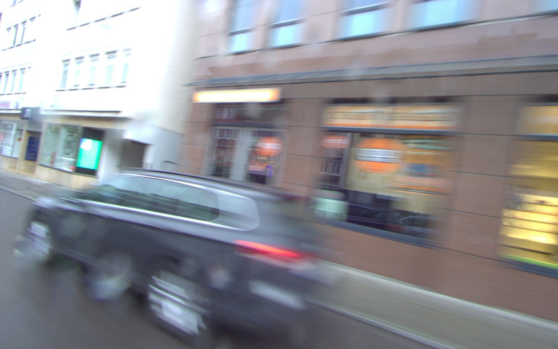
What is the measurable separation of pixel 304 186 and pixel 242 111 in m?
4.00

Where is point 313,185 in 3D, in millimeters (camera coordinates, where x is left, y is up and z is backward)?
(-757, -68, -6546)

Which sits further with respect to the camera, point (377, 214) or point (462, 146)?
point (377, 214)

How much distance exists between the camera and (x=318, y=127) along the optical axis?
21.4 ft

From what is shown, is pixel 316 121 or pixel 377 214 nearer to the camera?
pixel 377 214

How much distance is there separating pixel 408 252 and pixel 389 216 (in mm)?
754

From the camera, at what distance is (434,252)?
519 centimetres

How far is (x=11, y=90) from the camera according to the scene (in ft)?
59.0

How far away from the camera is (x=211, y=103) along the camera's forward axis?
7619mm

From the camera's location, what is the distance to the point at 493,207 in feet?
15.5

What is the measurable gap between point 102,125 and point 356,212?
1052cm

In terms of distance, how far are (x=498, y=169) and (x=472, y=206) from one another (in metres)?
0.70

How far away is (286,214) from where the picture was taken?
2.77 m

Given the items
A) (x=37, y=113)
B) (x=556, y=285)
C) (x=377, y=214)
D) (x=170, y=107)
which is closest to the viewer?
(x=556, y=285)

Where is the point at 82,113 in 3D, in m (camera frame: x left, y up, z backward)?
(8.24, 2.74, -11.96)

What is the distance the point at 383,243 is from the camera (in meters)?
5.69

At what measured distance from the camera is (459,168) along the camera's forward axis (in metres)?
5.03

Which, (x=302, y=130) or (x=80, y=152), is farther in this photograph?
(x=80, y=152)

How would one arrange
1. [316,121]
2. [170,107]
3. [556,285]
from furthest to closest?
1. [170,107]
2. [316,121]
3. [556,285]

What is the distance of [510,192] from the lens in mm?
4635

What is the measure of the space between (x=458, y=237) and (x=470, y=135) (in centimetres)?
170

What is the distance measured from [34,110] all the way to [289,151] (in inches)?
581

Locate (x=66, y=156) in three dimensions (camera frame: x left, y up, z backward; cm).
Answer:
(1002, 114, -1347)
